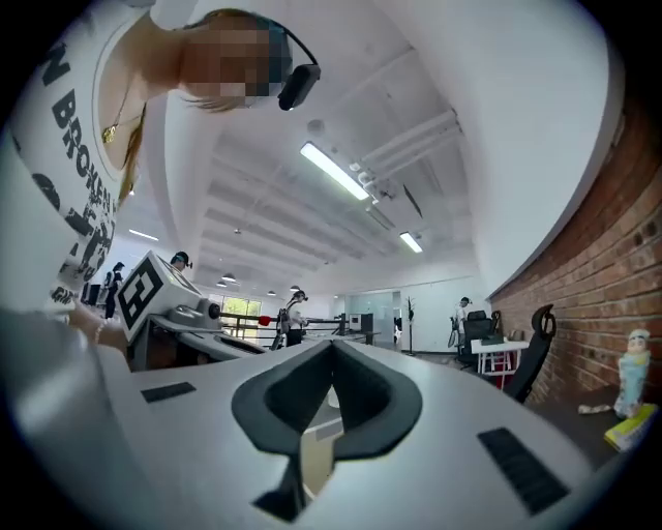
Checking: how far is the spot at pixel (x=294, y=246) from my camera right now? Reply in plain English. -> Depth: 5.38 meters.
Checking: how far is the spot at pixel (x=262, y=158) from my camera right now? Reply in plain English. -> Depth: 2.19 meters.
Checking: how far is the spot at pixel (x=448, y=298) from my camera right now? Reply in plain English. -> Depth: 3.86 meters.
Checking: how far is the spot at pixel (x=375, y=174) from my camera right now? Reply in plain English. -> Depth: 1.84 meters.
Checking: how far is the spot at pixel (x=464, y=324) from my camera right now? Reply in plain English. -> Depth: 2.23 meters.
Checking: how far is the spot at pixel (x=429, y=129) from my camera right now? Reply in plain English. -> Depth: 1.15 meters.
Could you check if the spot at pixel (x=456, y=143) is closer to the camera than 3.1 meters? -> Yep
